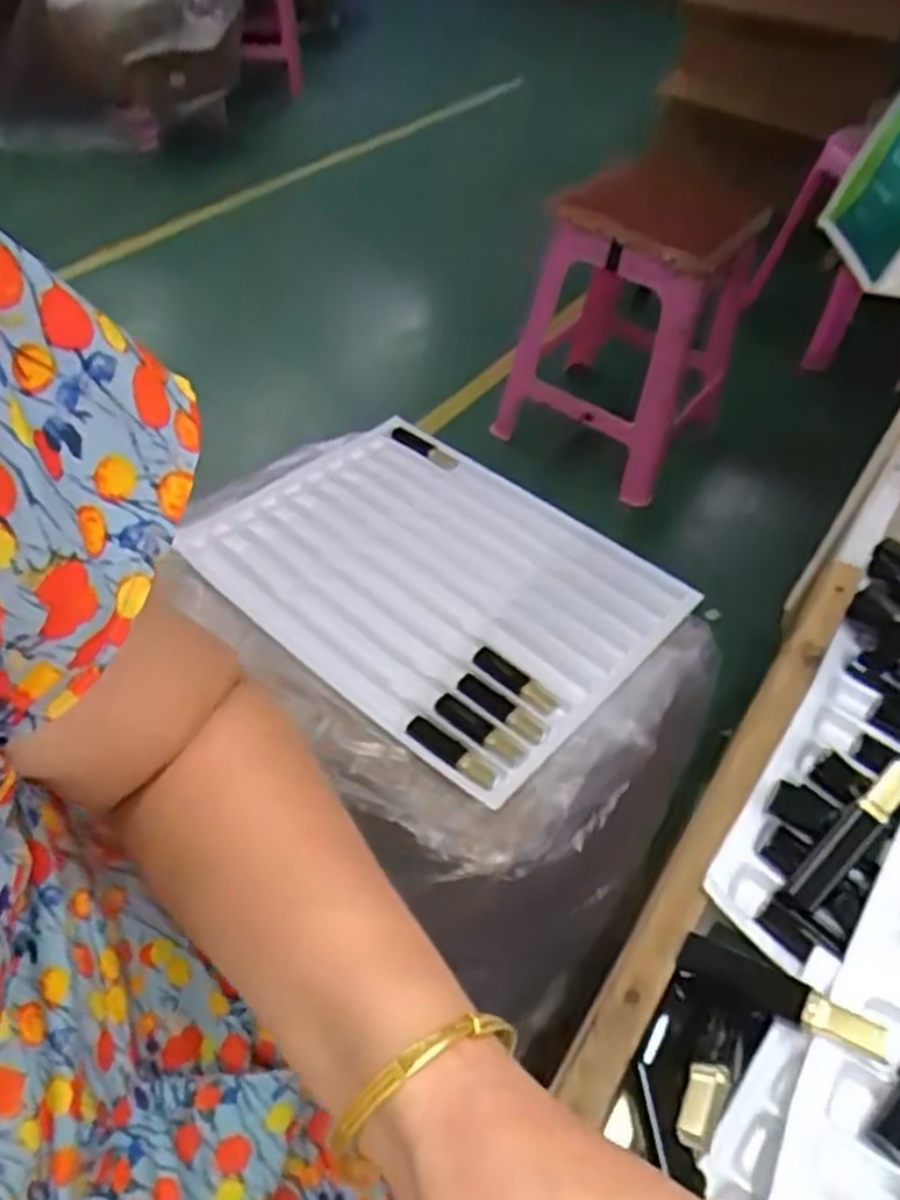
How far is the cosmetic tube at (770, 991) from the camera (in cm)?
35.7
